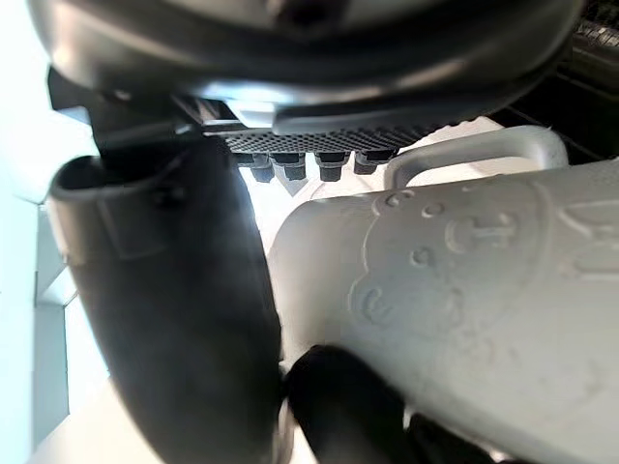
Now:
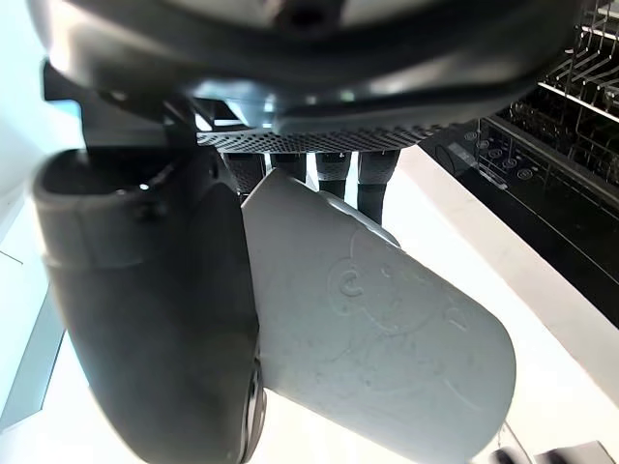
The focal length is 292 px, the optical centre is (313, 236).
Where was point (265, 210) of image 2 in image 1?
moved
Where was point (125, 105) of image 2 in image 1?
on the gripper
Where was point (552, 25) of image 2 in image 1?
on the gripper
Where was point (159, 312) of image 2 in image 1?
on the gripper
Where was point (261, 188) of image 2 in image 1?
moved
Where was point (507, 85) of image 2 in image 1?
on the gripper
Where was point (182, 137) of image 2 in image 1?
on the gripper
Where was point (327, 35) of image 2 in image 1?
on the gripper
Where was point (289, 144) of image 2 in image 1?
on the gripper
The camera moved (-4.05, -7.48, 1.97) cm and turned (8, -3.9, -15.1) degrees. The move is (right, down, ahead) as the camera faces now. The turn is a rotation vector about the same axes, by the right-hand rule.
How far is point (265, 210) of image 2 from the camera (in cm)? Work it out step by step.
Match in image 1: it moved, so can't triangulate
Estimated depth ≈ 8.4 cm
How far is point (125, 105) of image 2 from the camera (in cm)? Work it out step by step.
Match in image 1: it moves with the camera, so can't triangulate
Estimated depth ≈ 4.6 cm
